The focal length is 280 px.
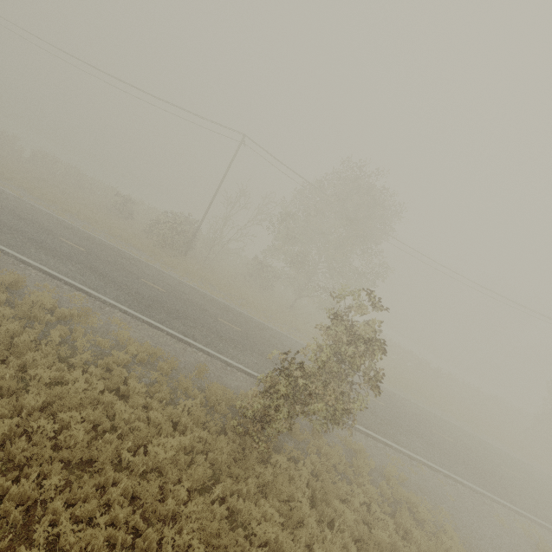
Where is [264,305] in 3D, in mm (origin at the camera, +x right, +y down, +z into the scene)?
(-1020, 2669, 24941)

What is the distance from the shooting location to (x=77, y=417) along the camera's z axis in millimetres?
6747

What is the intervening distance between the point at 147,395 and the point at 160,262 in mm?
14098

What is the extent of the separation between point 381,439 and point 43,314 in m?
15.2

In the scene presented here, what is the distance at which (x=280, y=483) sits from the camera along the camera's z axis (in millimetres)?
7825

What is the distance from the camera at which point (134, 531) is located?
18.7ft

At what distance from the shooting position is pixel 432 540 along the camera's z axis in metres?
9.17

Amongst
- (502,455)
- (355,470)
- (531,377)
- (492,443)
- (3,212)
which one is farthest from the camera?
(531,377)

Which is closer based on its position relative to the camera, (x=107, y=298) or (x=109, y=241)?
(x=107, y=298)

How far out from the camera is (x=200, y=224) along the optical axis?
25.1 meters

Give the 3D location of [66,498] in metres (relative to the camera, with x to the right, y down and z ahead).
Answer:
(-4.21, 4.47, 5.58)

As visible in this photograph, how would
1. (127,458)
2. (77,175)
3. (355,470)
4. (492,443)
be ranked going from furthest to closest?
(77,175) > (492,443) > (355,470) > (127,458)

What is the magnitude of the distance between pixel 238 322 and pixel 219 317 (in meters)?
1.38

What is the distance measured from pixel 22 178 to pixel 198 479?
91.1 feet

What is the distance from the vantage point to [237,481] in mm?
7721

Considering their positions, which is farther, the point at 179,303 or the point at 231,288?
the point at 231,288

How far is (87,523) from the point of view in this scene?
5466 millimetres

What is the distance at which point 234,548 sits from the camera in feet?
19.0

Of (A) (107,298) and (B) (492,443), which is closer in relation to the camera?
(A) (107,298)

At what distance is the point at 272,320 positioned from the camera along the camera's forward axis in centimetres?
2225

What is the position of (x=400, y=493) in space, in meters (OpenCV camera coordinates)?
(4.54, 7.93, 10.10)
